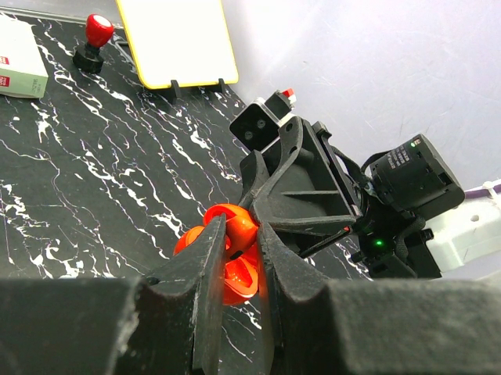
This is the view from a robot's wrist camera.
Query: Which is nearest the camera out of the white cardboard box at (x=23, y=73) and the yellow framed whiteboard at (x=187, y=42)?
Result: white cardboard box
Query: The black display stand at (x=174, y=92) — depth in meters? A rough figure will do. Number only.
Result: 0.51
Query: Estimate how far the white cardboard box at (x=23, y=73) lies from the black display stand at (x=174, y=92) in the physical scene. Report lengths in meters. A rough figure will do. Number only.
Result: 0.22
